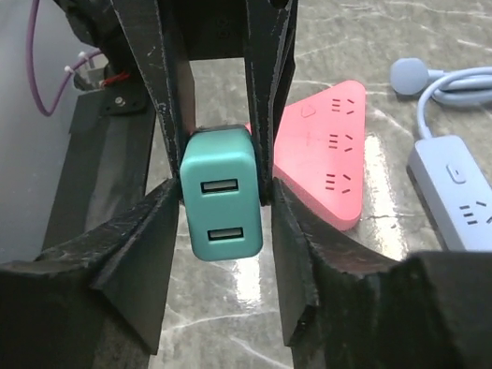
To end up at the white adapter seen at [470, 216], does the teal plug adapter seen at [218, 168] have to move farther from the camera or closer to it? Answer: Farther.
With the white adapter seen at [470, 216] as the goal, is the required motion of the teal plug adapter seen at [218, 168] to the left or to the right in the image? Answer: Right.
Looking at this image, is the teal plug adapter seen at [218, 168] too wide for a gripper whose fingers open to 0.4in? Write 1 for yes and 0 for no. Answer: 1
